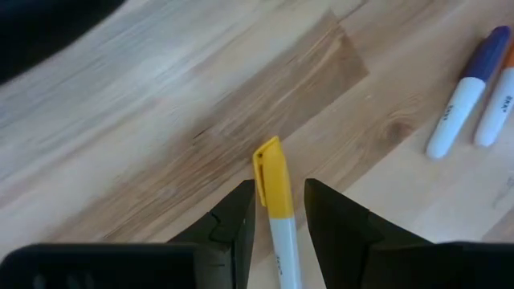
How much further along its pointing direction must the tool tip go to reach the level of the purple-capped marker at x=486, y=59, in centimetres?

6.0

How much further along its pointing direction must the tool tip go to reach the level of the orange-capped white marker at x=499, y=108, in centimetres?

5.6

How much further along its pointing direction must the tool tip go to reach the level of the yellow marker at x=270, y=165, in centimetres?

1.6

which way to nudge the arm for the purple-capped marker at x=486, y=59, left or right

right

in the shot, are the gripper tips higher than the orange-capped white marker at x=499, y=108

no

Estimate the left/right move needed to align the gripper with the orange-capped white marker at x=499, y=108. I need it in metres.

0.133 right

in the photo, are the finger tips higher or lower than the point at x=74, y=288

higher

